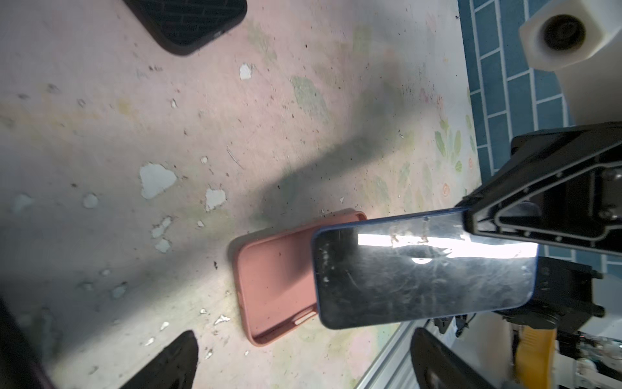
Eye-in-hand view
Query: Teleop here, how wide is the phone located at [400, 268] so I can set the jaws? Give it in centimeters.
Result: 6.1
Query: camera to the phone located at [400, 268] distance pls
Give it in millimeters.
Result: 129
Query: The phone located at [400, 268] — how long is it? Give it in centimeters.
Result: 13.2
